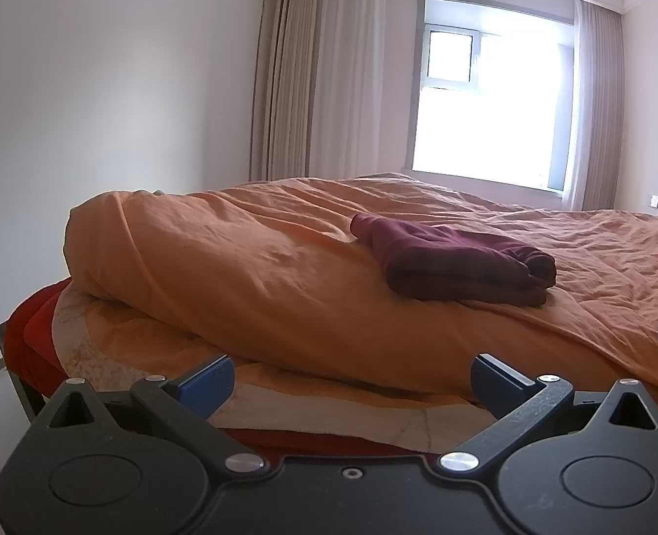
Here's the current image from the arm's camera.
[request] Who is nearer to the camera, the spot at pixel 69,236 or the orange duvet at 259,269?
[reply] The orange duvet at 259,269.
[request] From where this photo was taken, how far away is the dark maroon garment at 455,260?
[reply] About 0.37 m.
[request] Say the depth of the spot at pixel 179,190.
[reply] About 2.26 m.
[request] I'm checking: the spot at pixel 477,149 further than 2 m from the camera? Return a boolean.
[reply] True
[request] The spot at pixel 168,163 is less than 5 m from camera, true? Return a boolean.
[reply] True
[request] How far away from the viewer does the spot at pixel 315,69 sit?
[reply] About 2.84 m.
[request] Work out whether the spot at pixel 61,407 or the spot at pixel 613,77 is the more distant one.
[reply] The spot at pixel 613,77.
